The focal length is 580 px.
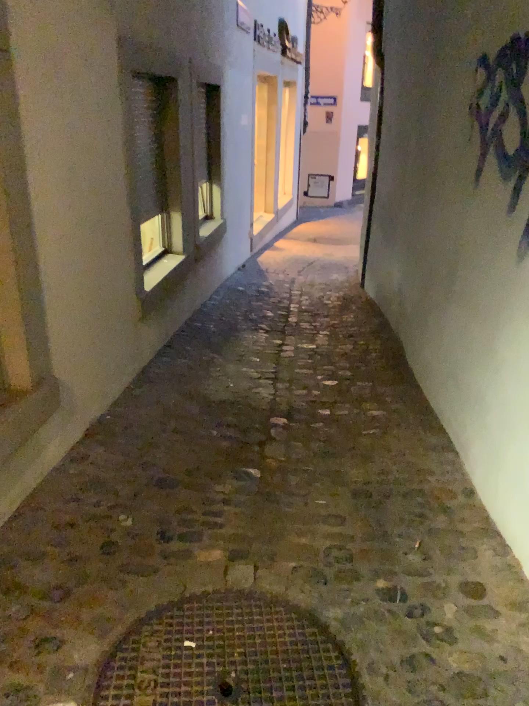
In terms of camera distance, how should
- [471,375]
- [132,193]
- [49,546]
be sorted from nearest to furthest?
[49,546]
[471,375]
[132,193]

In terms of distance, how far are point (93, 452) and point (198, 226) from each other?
2590 mm

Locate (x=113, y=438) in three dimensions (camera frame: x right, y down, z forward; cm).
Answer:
(-69, 43, 268)

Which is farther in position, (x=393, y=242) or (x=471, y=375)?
(x=393, y=242)

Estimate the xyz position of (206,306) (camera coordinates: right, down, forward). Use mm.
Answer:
(-479, -330, 4922)

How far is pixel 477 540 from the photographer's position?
2.06 metres

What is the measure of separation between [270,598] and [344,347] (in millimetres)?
2395

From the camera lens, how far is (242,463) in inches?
101

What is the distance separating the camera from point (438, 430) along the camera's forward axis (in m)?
2.86

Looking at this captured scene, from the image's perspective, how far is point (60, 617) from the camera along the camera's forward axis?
1696mm

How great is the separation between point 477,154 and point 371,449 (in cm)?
141

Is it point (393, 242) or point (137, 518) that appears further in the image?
point (393, 242)

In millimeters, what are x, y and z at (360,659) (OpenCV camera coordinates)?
(271, 872, 1620)

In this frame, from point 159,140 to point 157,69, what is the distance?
0.49 metres

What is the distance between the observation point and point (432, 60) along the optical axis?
3.52m

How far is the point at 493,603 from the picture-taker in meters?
1.79

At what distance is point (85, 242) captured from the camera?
2.57 meters

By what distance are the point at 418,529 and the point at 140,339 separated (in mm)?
1990

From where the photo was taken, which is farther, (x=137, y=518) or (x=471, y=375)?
(x=471, y=375)

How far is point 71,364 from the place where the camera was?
251 centimetres

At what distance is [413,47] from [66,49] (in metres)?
2.68

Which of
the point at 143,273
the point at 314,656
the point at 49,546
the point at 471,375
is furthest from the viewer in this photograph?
the point at 143,273

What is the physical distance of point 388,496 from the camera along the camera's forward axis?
2.34 metres
